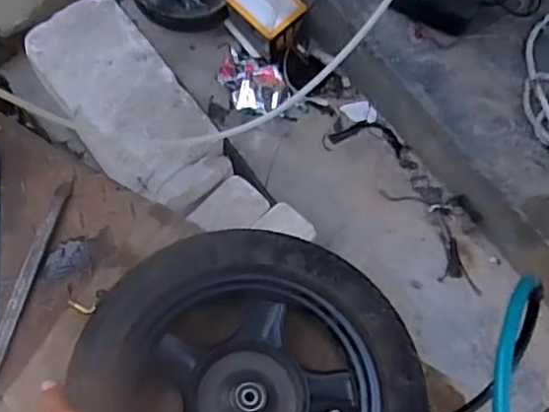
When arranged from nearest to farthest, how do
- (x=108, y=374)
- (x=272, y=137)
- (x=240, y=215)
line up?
1. (x=108, y=374)
2. (x=240, y=215)
3. (x=272, y=137)

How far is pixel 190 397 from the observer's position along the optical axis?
600 mm

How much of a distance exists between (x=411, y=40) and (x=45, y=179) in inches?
31.16

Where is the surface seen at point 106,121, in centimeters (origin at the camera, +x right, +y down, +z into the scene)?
(-31.1, -15.3, 110.5)

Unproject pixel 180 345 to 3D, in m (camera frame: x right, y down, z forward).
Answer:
(-0.101, 0.150, 0.623)

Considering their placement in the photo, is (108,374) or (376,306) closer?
(108,374)

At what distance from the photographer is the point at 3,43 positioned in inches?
53.83

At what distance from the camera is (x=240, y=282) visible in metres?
0.639

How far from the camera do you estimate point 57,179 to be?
74.0cm

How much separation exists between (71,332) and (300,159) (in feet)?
2.369

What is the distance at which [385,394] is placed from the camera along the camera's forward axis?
595 mm

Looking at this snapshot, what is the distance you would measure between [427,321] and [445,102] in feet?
1.343

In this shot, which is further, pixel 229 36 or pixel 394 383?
pixel 229 36

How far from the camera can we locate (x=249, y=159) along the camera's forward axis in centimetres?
125.3

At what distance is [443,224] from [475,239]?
0.240ft

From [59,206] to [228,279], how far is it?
0.240 metres

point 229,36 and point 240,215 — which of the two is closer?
point 240,215

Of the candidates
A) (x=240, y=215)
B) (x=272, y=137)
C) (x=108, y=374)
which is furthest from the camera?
(x=272, y=137)

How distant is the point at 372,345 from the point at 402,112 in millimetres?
755

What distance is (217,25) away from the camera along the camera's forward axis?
131.7 centimetres

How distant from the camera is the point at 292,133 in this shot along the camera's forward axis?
1278 millimetres

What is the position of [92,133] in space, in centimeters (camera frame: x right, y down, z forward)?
(-34.1, -13.3, 111.0)

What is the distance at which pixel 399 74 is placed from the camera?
122.0cm
